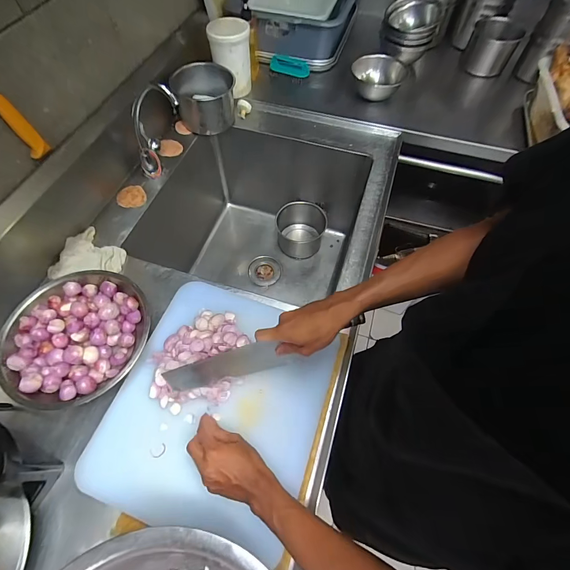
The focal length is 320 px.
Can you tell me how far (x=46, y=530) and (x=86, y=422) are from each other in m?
0.154

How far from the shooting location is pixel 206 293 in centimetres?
65.2

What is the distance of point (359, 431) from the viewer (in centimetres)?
49.0

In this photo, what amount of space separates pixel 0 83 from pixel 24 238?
28.1cm

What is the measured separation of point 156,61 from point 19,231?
577 mm

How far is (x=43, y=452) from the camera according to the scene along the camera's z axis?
1.747 ft

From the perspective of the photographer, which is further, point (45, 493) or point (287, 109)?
point (287, 109)

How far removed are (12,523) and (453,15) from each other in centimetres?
167.7

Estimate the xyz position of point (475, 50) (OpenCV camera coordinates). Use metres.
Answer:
(0.604, -0.744, 1.014)

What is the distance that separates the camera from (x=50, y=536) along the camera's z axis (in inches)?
18.83

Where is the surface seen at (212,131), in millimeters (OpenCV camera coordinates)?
(-213, -449, 919)

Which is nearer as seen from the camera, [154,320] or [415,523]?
[415,523]

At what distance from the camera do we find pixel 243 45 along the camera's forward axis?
846 mm

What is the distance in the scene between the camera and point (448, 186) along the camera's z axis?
1.514 m

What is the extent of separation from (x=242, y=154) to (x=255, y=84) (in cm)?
28.0

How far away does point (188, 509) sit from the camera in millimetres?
490

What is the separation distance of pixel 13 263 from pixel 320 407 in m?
0.690

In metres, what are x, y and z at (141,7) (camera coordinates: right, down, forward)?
(-0.460, -0.889, 0.999)

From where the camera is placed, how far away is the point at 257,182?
3.567 ft

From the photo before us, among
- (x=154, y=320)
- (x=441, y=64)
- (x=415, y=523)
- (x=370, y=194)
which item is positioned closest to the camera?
(x=415, y=523)

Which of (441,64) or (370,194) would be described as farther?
(441,64)

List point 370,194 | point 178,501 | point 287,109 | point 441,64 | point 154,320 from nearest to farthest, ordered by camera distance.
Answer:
point 178,501 → point 154,320 → point 370,194 → point 287,109 → point 441,64

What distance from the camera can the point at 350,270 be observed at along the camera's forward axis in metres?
0.709
